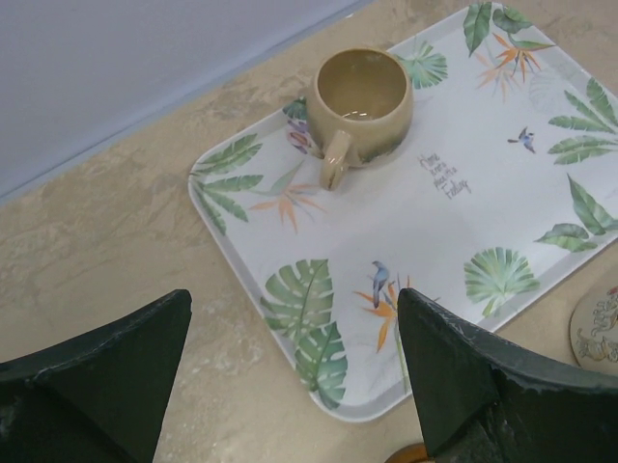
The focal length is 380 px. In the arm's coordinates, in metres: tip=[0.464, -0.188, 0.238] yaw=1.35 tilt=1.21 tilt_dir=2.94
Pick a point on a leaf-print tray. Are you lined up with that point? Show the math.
Leaf-print tray: pixel (494, 200)
Going straight down, the gripper lands at: (310, 346)
Error right in the image ≈ 0.190 m
Error up in the image ≈ 0.143 m
Image right, in the arm's axes = (cos(yaw), sin(yaw)) = (cos(1.35), sin(1.35)) = (0.219, 0.976)
Image up, in the arm's axes = (-sin(yaw), cos(yaw)) = (-0.976, 0.219)
Move = error right × image right + error up × image up = 0.190 × (0.219, 0.976) + 0.143 × (-0.976, 0.219) = (-0.098, 0.217) m
Goal = tip + move = (0.464, -0.188) + (-0.098, 0.217) = (0.366, 0.029) m
Distance to move = √((-0.098)² + 0.217²) = 0.238 m
Lined up (within 0.02 m)? 0.238 ≥ 0.02, so no
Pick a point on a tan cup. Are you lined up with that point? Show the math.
Tan cup: pixel (359, 94)
Going straight down, the gripper lands at: (310, 346)
Error right in the image ≈ 0.050 m
Error up in the image ≈ 0.238 m
Image right, in the arm's axes = (cos(yaw), sin(yaw)) = (cos(1.35), sin(1.35)) = (0.219, 0.976)
Image up, in the arm's axes = (-sin(yaw), cos(yaw)) = (-0.976, 0.219)
Move = error right × image right + error up × image up = 0.050 × (0.219, 0.976) + 0.238 × (-0.976, 0.219) = (-0.221, 0.101) m
Goal = tip + move = (0.464, -0.188) + (-0.221, 0.101) = (0.243, -0.087) m
Distance to move = √((-0.221)² + 0.101²) = 0.243 m
Lined up (within 0.02 m)? 0.243 ≥ 0.02, so no
